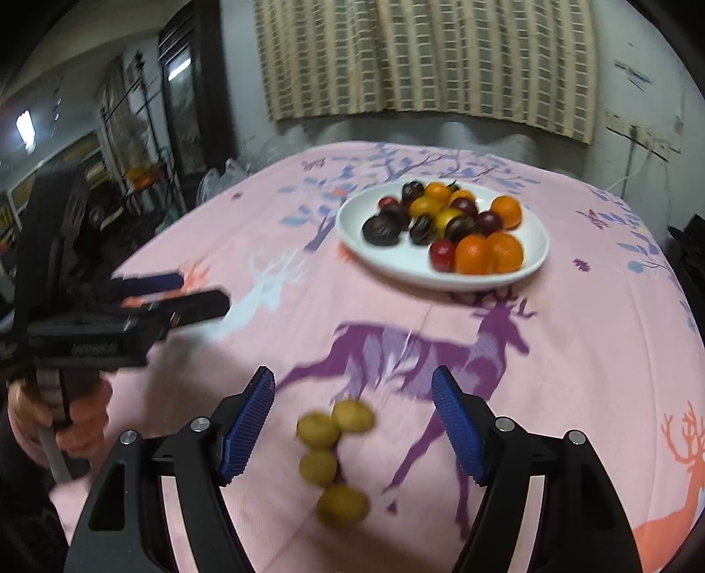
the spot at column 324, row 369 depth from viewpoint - 20.1 cm
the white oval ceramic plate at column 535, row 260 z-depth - 22.3 cm
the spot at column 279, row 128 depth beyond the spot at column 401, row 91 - 49.3 cm
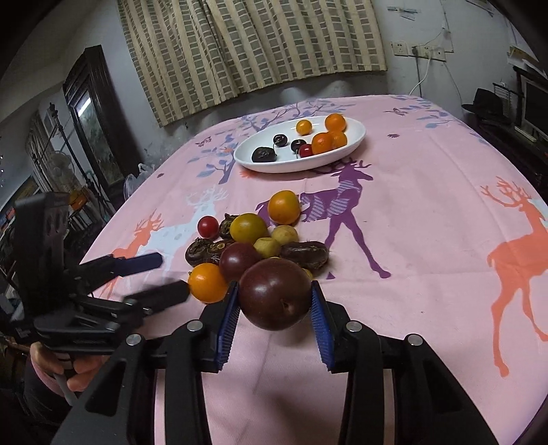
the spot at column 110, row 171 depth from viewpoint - 134.2 cm
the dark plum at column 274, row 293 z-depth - 10.5 cm
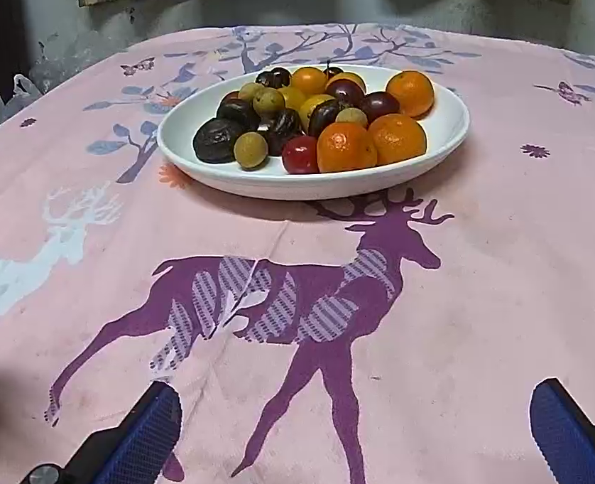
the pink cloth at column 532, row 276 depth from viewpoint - 21.5 cm
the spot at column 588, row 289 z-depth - 20.1 cm
